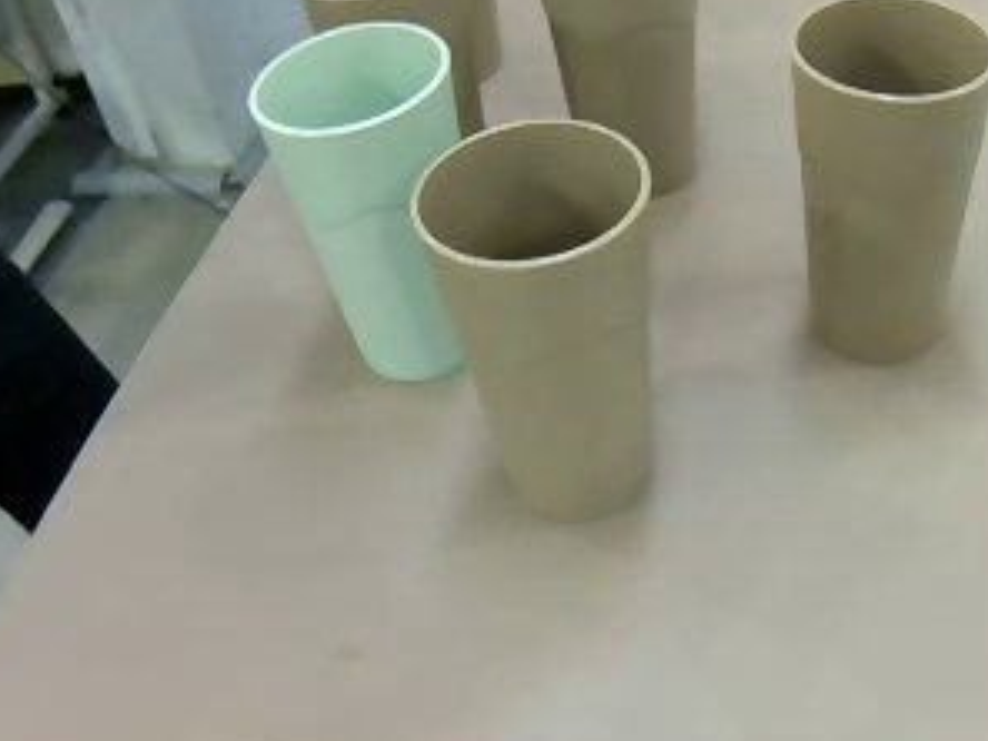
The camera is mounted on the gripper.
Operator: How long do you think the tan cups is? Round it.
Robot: approx. 7 in
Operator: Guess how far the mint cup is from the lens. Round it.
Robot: approx. 20 in
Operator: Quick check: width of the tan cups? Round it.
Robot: approx. 3 in
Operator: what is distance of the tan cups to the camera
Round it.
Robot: approx. 17 in
